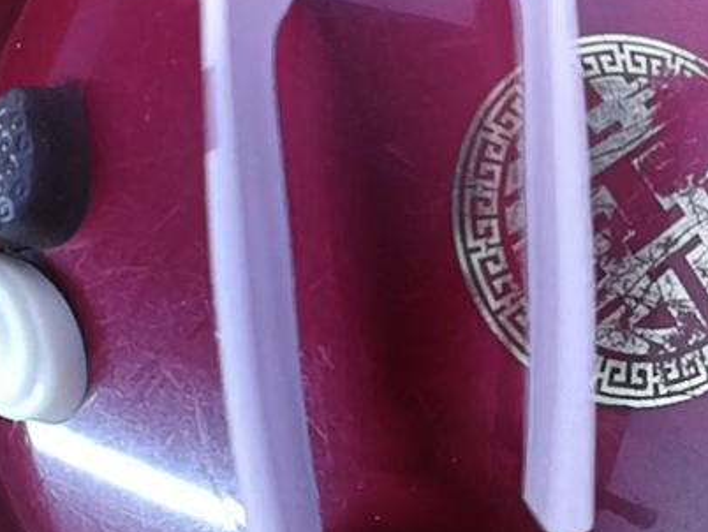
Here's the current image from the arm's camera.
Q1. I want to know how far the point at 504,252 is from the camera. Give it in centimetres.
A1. 10.1 centimetres

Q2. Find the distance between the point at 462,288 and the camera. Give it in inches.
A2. 4.0 inches

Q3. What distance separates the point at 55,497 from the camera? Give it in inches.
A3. 4.2 inches

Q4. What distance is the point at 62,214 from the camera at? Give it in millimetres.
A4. 105 millimetres

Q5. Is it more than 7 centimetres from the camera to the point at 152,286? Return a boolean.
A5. true

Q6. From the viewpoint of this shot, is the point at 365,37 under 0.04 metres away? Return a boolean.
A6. false

